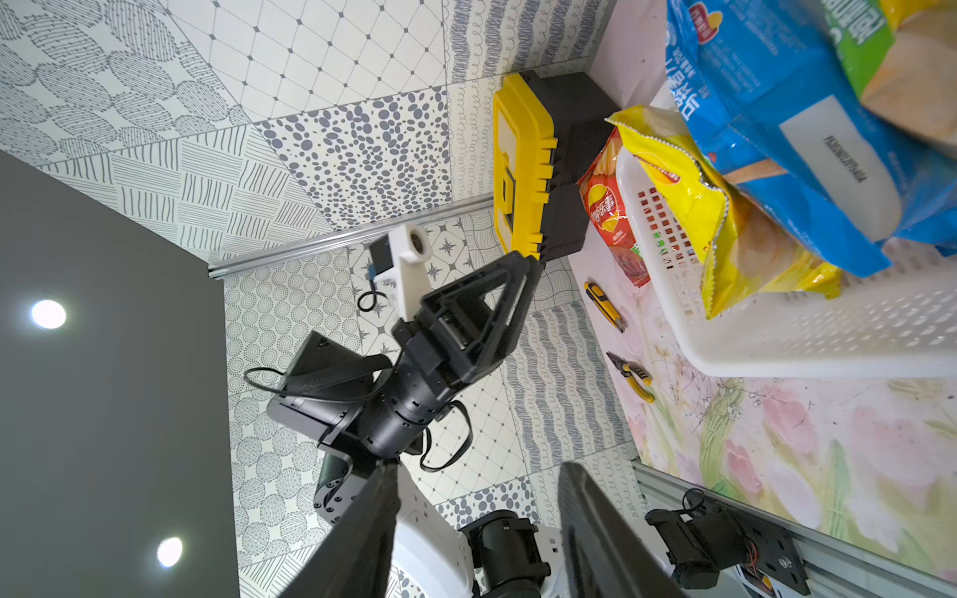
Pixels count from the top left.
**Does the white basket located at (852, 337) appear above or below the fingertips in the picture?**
above

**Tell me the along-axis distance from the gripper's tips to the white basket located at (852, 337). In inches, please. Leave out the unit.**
5.8

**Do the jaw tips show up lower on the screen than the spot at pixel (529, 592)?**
no

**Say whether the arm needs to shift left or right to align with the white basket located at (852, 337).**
right

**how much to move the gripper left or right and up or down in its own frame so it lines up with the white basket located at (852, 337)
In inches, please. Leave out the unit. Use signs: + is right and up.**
[10.9, -2.0]

